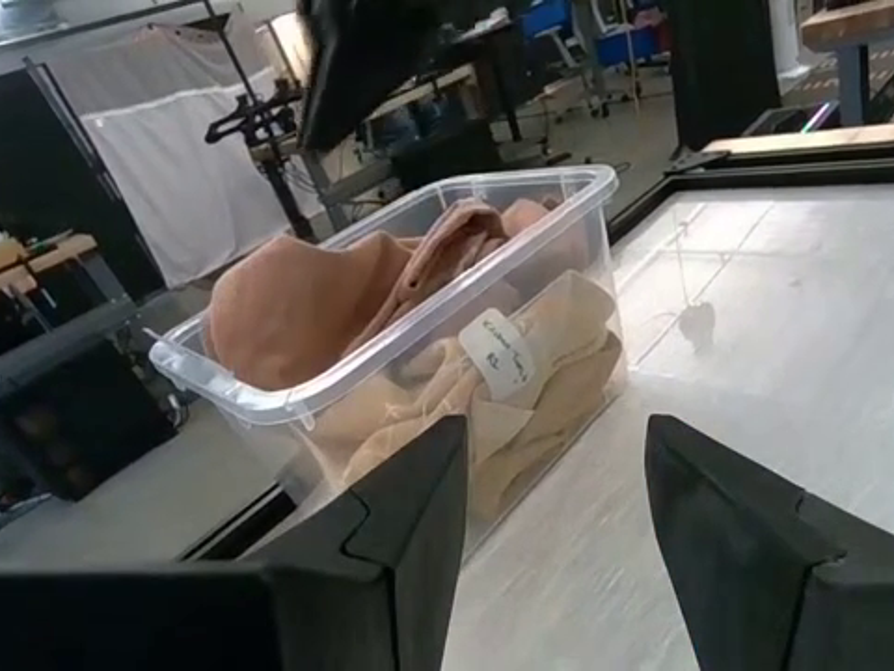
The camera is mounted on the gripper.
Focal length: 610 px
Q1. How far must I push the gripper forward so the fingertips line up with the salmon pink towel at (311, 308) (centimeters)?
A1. Approx. 22.2 centimeters

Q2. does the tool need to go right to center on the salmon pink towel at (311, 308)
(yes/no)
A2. No

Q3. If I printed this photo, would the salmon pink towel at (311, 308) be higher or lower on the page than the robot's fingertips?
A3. Higher

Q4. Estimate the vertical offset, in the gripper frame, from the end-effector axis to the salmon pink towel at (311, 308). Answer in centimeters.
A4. Down 4.1 centimeters

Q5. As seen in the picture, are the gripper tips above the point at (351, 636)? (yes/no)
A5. Yes

